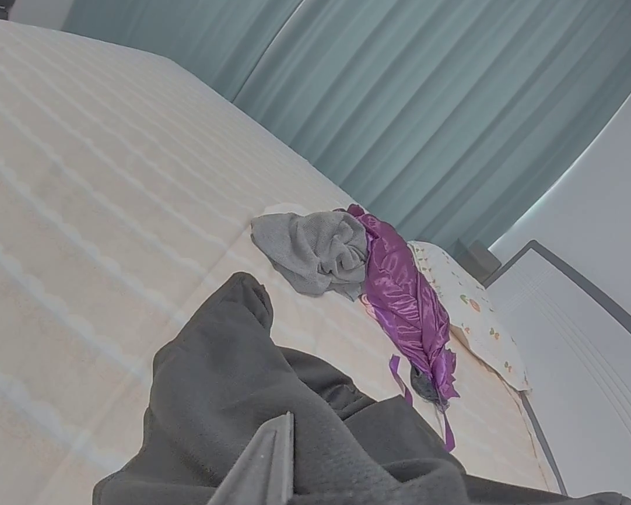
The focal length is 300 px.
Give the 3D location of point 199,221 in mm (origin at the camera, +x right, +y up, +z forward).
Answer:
(-169, 46, 424)

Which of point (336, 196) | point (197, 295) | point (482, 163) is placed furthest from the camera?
point (482, 163)

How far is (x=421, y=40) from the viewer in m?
1.33

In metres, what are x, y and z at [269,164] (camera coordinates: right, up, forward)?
(-0.138, 0.266, 0.893)

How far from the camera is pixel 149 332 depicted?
0.24 metres

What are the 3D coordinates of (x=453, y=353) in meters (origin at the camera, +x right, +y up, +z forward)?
(0.316, -0.227, 0.634)

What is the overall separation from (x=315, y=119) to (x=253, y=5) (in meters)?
0.74

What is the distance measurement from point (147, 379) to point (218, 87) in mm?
1766

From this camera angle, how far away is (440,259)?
3.860 ft

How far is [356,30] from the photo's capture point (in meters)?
1.37

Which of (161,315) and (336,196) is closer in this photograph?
(161,315)

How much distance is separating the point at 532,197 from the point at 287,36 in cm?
161.9

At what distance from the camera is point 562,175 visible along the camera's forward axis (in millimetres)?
1433

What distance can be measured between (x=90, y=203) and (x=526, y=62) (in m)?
1.94

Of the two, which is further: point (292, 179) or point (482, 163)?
point (482, 163)

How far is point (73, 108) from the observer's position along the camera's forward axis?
1.344ft

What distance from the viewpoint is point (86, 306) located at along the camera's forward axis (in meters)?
0.22

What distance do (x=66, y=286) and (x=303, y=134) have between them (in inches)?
61.37

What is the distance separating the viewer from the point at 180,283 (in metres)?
0.31

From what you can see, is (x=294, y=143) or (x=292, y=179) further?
(x=294, y=143)

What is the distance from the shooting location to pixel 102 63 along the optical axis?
656 mm

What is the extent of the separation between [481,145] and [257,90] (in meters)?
1.25

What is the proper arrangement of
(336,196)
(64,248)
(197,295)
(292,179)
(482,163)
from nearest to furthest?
(64,248), (197,295), (292,179), (336,196), (482,163)
